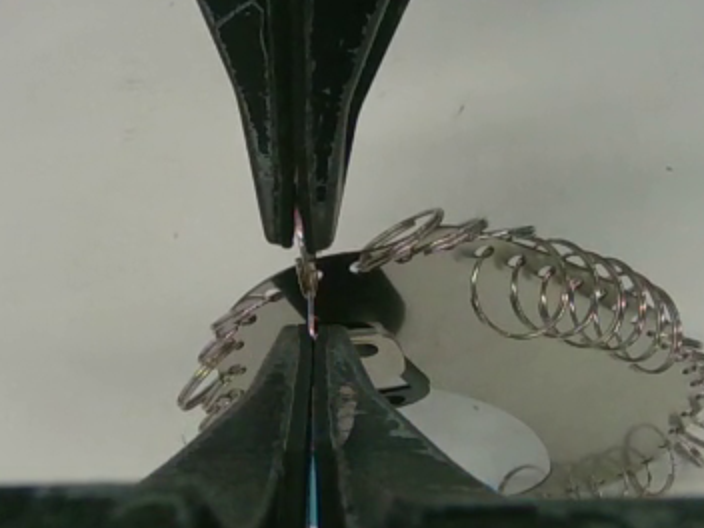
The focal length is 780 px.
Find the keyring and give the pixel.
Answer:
(555, 303)

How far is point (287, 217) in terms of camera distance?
0.483ft

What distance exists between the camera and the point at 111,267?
17.48 inches

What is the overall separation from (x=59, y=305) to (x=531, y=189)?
272 millimetres

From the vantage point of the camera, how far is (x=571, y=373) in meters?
0.203

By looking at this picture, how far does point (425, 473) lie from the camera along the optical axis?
81 mm

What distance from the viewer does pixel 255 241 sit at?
0.408 metres

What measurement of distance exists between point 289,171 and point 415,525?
110mm

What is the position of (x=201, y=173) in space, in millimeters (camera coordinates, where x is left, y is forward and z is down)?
(89, 455, -54)

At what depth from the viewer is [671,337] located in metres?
0.202

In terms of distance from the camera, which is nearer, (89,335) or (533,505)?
(533,505)

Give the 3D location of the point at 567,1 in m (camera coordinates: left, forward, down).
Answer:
(-0.112, 0.406, -0.137)

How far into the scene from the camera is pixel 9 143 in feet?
1.858

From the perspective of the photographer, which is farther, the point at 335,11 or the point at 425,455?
the point at 335,11

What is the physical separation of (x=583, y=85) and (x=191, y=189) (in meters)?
0.222

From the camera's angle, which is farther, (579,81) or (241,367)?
(579,81)

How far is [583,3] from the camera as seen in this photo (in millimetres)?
400
